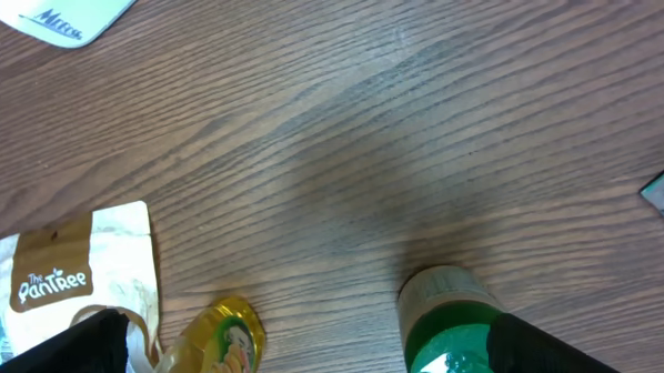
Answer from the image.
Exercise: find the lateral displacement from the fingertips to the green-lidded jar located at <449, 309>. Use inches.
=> Right 2.8 in.
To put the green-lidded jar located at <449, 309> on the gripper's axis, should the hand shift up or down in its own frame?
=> Down.
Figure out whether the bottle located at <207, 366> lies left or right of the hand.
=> Left.
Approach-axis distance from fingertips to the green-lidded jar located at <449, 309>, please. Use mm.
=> 79 mm.
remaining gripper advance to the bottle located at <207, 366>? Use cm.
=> 8.0 cm.
